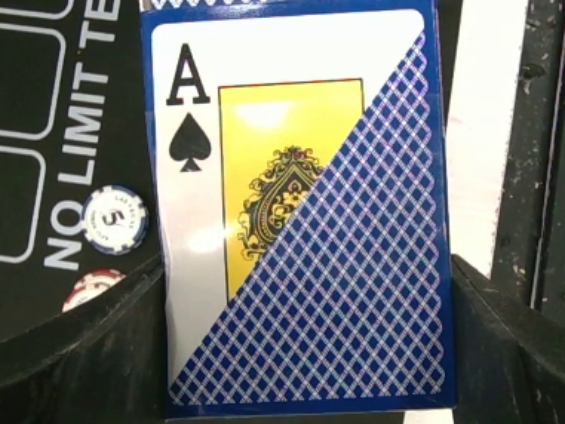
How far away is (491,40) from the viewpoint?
35.0cm

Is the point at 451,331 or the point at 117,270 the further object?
the point at 117,270

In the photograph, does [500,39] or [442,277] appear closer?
[442,277]

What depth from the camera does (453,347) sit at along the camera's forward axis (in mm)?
120

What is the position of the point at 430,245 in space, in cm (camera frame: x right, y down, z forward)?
(3.2, 0.7, 12.1)

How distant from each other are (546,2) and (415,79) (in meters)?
0.29

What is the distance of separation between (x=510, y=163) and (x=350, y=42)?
0.856 ft

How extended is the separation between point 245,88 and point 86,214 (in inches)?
10.41

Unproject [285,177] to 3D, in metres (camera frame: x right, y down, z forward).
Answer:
(0.001, -0.007, 0.125)

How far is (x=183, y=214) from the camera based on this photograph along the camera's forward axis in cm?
12.6

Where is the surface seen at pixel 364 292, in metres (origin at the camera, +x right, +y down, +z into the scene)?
(0.017, 0.017, 0.122)

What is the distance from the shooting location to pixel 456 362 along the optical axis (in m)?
0.12

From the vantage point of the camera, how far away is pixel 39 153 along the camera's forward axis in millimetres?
383

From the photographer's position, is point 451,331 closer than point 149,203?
Yes

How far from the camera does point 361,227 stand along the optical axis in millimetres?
123

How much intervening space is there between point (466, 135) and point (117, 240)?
0.22 m

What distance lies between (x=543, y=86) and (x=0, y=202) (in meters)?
0.35

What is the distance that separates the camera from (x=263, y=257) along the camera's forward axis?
12.4 centimetres

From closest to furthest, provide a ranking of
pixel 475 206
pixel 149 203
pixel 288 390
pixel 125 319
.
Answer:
pixel 125 319 → pixel 288 390 → pixel 475 206 → pixel 149 203

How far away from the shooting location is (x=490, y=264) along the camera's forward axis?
345 mm

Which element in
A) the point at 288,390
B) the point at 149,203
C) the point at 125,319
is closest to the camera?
the point at 125,319

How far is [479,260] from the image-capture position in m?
0.34

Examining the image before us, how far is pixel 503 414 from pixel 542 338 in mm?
62
